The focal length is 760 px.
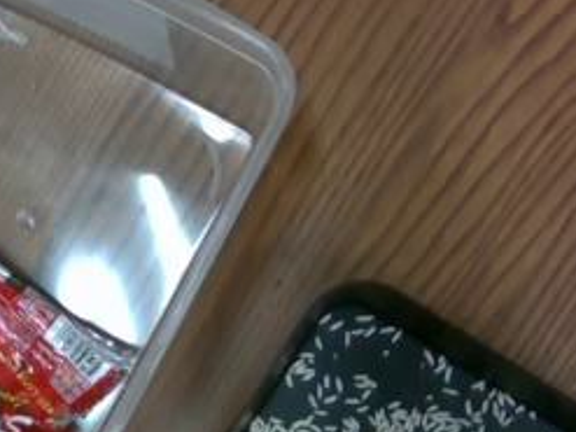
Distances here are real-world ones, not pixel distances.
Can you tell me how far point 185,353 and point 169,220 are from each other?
62mm

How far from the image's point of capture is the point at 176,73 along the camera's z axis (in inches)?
13.03

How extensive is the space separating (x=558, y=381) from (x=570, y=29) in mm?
152

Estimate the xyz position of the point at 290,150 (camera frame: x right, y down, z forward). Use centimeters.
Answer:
(-0.1, -2.9, 35.7)

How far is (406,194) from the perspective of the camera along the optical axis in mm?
357

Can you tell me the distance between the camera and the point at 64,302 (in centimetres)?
34.5

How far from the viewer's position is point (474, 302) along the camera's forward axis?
35.3cm

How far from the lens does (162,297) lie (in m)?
0.35

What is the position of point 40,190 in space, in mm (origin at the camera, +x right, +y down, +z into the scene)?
(-118, -13, 350)

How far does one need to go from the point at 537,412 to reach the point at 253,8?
0.22 metres

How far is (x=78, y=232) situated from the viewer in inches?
13.73

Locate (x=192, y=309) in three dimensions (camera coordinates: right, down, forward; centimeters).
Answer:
(-4.5, 4.3, 34.7)

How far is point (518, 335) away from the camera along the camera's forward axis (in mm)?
352

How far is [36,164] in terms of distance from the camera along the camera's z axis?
0.35m

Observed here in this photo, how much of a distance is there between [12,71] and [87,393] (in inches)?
6.28

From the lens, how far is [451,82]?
0.36m

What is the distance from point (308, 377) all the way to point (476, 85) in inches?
5.83

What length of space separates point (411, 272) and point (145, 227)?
121 mm
